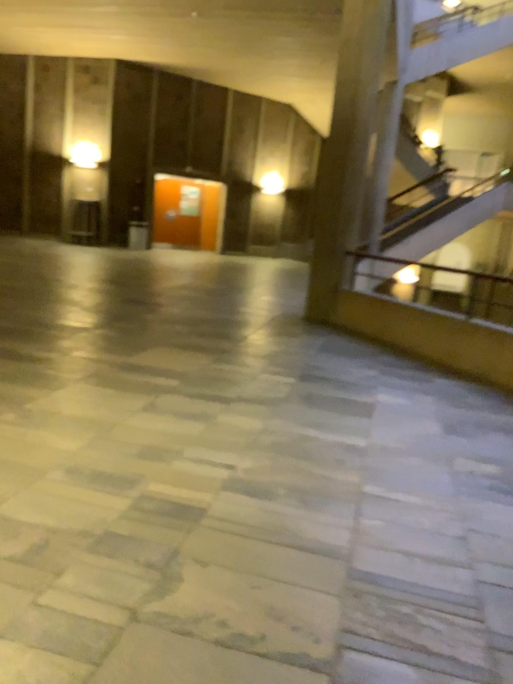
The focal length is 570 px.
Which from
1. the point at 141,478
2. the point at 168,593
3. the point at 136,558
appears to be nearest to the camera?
the point at 168,593

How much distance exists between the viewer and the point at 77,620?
64.8 inches

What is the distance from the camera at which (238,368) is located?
14.4 ft

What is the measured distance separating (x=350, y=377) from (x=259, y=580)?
8.91ft

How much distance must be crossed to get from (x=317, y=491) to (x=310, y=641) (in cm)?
94

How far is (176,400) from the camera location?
11.7ft

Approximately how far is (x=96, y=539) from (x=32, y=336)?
10.2ft

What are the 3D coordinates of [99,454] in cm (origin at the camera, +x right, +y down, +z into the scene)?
(-75, 57, 274)

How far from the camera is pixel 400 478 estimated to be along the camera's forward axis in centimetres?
278

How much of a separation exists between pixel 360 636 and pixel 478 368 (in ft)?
12.3

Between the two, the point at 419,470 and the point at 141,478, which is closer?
the point at 141,478

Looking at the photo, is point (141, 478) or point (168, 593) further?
point (141, 478)

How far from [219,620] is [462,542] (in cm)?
108

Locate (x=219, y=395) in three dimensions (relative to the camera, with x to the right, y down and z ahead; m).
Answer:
(-0.24, 0.40, 3.74)

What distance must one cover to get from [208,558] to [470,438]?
2065 mm

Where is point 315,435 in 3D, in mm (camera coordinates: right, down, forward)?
(334, 565, 3211)

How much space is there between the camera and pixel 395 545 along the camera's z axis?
219cm

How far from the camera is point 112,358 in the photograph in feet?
14.4

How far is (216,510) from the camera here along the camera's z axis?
2.32 metres

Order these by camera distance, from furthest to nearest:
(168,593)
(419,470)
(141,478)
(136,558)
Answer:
(419,470), (141,478), (136,558), (168,593)

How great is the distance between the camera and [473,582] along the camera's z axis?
2.01 metres

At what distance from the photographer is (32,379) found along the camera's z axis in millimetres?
3758
